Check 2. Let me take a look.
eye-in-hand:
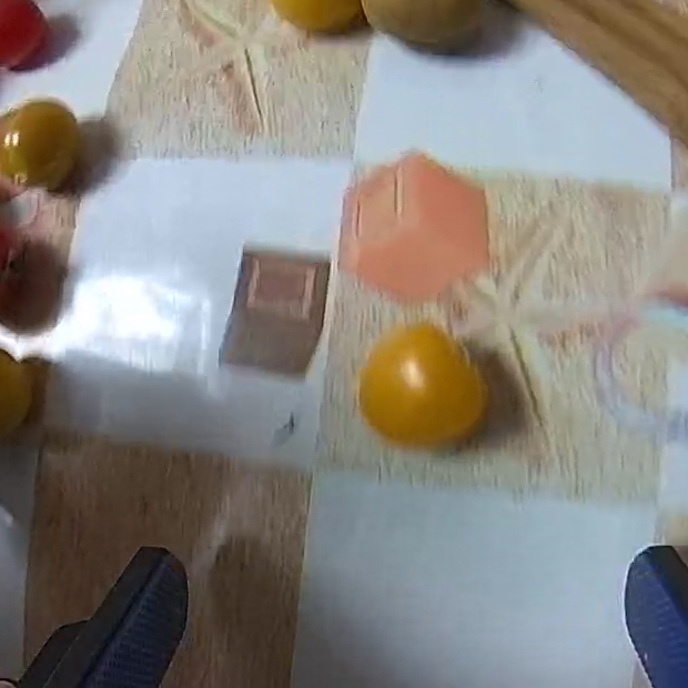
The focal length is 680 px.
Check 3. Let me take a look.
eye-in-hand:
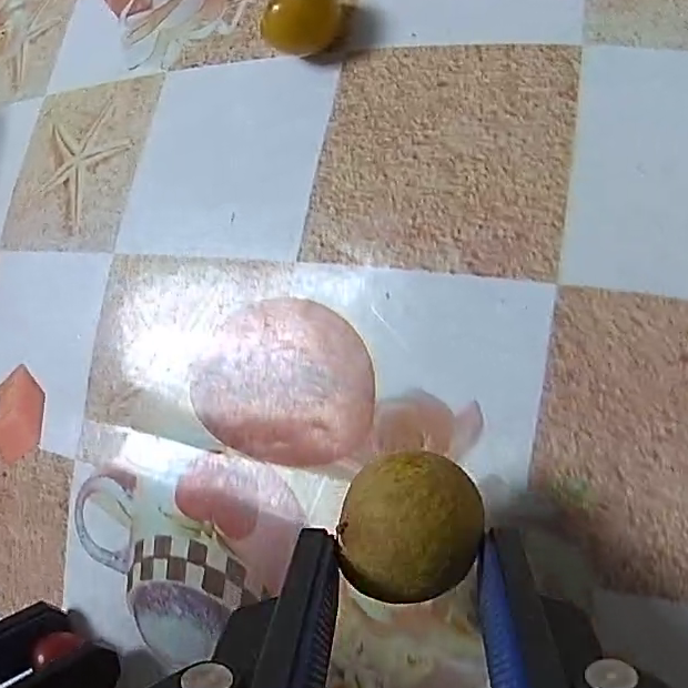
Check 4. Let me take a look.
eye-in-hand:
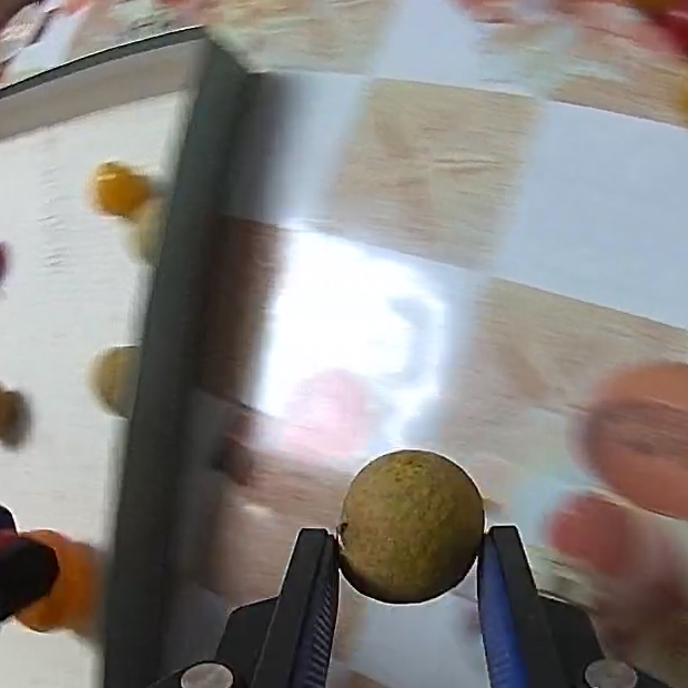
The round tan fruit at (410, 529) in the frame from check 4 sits 114 millimetres from the camera.
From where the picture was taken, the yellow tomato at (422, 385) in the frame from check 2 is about 114 millimetres away.
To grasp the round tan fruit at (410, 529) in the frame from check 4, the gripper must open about 26 millimetres.
